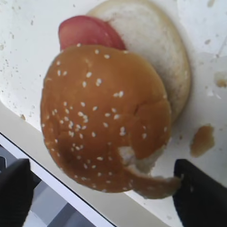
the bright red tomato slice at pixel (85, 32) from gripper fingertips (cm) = 8.3
